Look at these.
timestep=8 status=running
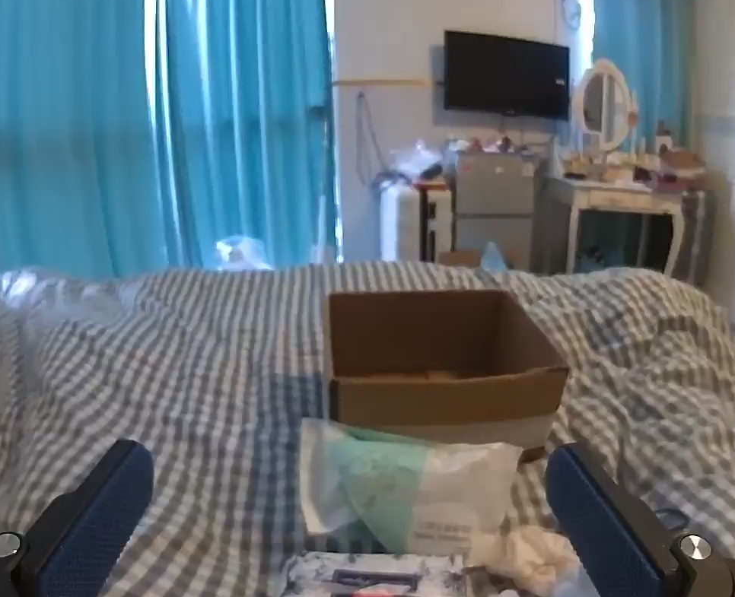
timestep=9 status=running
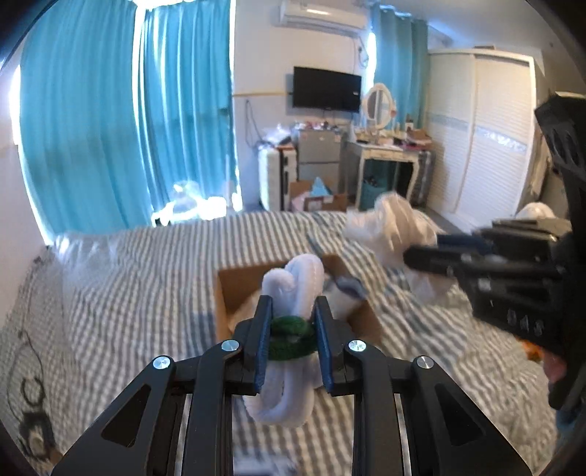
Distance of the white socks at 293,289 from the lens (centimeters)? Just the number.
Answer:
11
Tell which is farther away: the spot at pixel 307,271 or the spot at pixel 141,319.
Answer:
spot at pixel 141,319
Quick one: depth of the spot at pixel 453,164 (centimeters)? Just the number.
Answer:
190
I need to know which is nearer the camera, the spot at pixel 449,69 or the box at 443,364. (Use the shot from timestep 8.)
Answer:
box at 443,364
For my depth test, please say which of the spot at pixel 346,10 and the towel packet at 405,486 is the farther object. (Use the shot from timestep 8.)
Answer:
spot at pixel 346,10
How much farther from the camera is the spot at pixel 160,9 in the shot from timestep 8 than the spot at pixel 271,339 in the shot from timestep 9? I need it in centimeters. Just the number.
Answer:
187
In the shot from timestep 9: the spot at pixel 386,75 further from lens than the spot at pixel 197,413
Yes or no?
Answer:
Yes.
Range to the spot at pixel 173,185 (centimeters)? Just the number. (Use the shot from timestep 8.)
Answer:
230
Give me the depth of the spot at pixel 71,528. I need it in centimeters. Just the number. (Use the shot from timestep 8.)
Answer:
7
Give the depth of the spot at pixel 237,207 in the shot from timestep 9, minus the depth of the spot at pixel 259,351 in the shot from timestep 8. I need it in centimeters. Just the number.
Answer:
168
